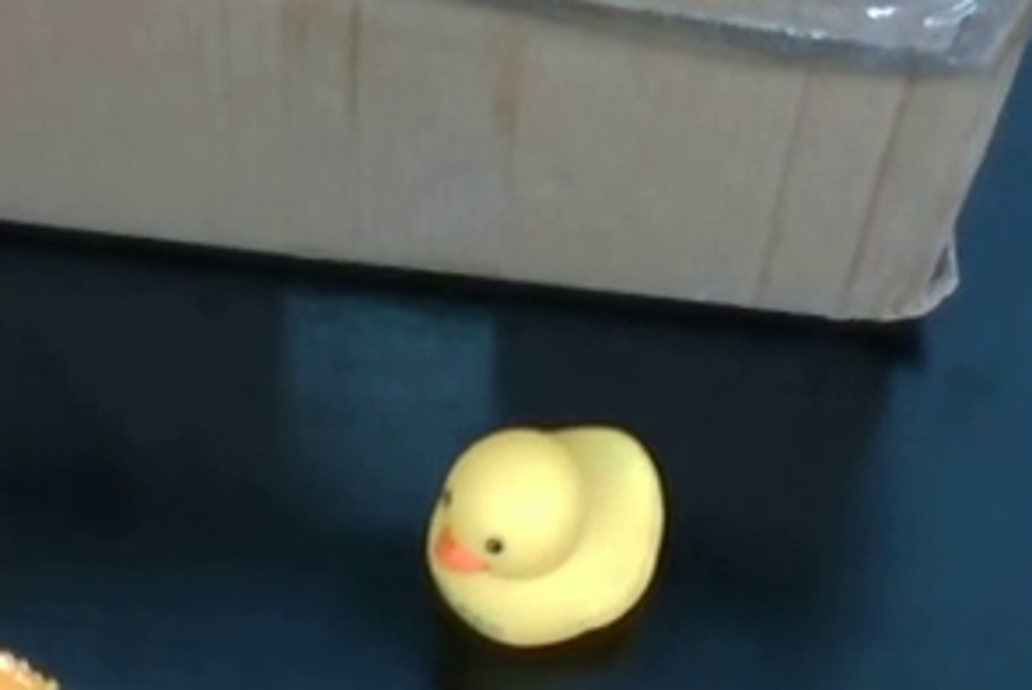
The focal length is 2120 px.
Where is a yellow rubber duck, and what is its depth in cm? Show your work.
Location: (550, 516)
Endpoints: (428, 537), (662, 537)
Size in the image = 662 - 428 = 234 px
Real size ~ 4.9 cm
Distance from the camera = focal length * real size / size in the image = 2120 * 4.9 / 234 = 44.4 cm
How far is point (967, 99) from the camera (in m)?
0.425
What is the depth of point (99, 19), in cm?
44.3
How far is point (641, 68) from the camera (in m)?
0.432
